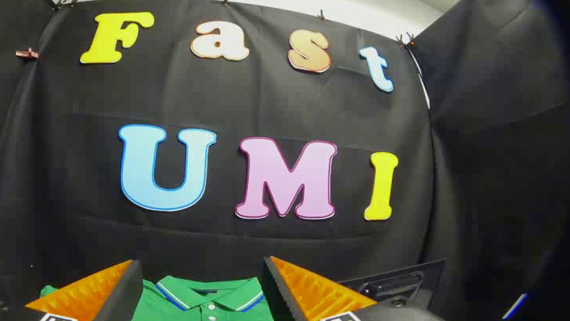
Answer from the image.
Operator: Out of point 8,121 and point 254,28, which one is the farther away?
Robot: point 254,28
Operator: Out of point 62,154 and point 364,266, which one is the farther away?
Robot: point 364,266
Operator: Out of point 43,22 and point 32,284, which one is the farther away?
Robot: point 43,22
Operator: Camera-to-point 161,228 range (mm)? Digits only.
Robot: 763
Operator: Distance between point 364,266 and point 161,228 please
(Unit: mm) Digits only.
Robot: 848
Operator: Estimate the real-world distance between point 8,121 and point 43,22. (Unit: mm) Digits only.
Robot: 704
